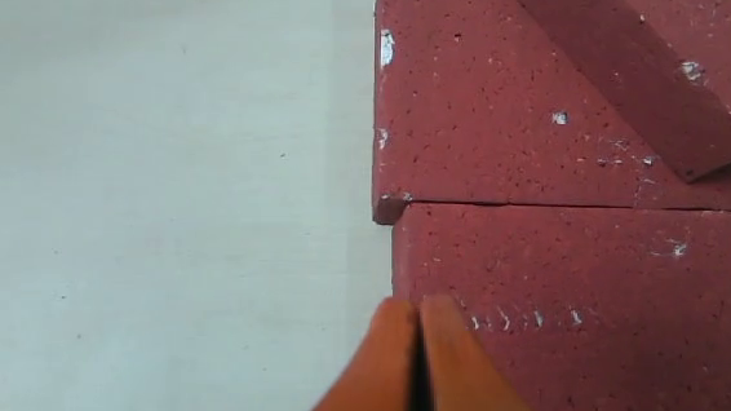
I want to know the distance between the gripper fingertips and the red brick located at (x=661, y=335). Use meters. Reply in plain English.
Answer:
Straight-line range from the fingertips to the red brick located at (x=661, y=335): 0.172 m.
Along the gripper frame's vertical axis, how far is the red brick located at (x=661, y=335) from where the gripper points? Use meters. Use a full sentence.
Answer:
The gripper's vertical error to the red brick located at (x=661, y=335), expressed in its own frame, is 0.077 m down.
